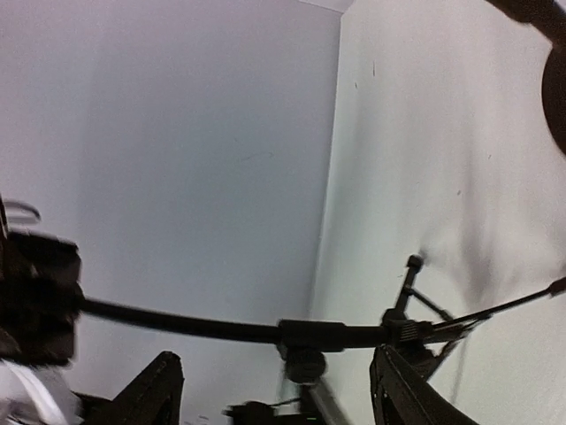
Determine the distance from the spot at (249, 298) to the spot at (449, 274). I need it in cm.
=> 42.2 cm
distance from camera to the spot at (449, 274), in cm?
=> 23.7 cm
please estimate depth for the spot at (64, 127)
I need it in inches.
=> 18.4 in
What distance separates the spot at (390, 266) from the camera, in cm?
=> 32.6 cm
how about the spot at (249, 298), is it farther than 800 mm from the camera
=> nope
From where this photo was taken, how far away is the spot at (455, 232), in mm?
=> 239 mm
